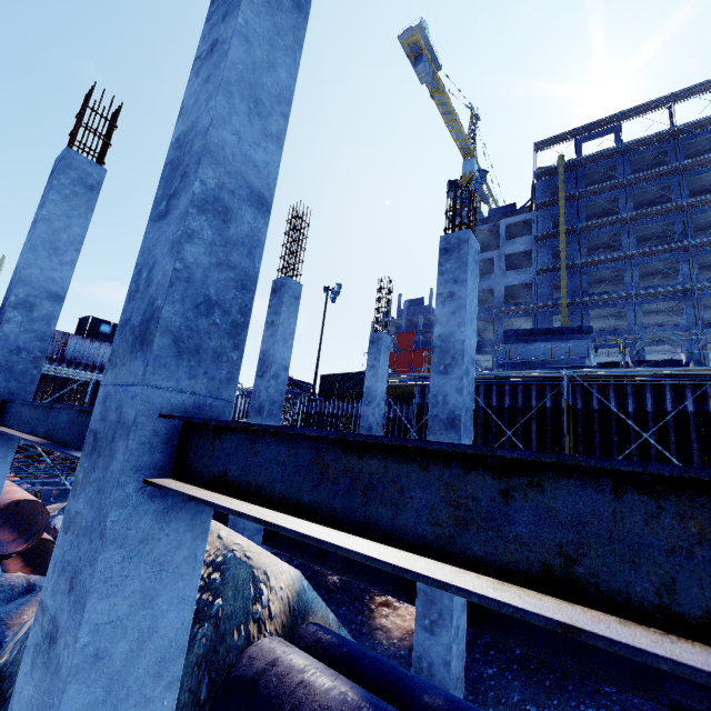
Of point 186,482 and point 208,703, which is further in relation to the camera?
point 208,703

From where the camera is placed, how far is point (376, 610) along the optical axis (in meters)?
9.55

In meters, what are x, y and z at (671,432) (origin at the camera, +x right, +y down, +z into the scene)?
(10.13, 2.48, 11.40)

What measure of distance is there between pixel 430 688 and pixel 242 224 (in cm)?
442

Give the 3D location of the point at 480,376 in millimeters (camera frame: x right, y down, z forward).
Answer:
(4856, 799, 13812)

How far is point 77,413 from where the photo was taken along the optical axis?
3205 millimetres

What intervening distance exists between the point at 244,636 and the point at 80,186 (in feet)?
23.5

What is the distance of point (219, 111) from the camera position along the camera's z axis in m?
2.46

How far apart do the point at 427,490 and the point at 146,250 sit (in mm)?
2449

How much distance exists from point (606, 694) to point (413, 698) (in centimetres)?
524

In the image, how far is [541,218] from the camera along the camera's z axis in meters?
40.1

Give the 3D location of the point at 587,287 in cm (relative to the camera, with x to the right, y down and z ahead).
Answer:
(2315, -683, 3553)

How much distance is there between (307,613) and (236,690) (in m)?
1.94

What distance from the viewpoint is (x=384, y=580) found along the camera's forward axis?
26.3 feet

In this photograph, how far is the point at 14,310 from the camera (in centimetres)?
526

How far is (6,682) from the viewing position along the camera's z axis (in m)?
3.91

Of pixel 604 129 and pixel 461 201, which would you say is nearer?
pixel 461 201

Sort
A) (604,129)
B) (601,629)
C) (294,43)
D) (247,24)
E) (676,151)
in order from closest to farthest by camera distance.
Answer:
(601,629), (247,24), (294,43), (676,151), (604,129)

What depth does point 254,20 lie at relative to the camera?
9.04 feet

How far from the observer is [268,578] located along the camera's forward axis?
14.4 ft

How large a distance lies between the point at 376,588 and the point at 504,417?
8.89 m

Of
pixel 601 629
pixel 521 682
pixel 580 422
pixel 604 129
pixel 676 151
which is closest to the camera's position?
pixel 601 629

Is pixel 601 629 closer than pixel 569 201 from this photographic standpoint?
Yes
